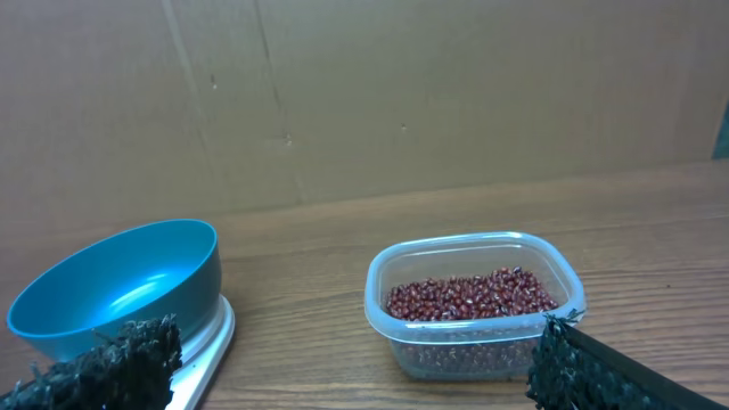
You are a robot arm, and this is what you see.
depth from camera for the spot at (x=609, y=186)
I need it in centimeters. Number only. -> 53.8
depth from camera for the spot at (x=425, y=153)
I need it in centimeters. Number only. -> 60.1
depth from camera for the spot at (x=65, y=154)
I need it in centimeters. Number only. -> 65.1
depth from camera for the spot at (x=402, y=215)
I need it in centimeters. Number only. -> 55.8
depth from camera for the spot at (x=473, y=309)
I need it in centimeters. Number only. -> 28.5
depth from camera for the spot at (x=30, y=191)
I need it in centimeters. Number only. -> 68.7
